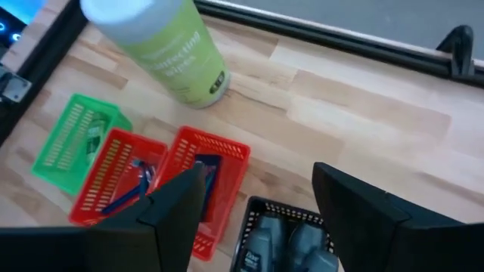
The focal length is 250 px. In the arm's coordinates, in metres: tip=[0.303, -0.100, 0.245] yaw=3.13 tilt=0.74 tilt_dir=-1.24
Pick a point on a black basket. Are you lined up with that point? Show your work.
Black basket: at (296, 215)
Going straight down, the gripper lands at: (302, 206)
Error right in the image ≈ -0.005 m
Error up in the image ≈ -0.014 m
Image right, in the arm's axes = (cos(yaw), sin(yaw)) = (cos(3.13), sin(3.13)) = (-1.000, 0.012)
Image up, in the arm's axes = (-sin(yaw), cos(yaw)) = (-0.012, -1.000)
Move = error right × image right + error up × image up = -0.005 × (-1.000, 0.012) + (-0.014) × (-0.012, -1.000) = (0.005, 0.014) m
New position = tip + move = (0.303, -0.100) + (0.005, 0.014) = (0.308, -0.086) m
Length of the move = √(0.005² + 0.014²) = 0.015 m
Lined up (within 0.02 m)? 0.015 < 0.02, so yes
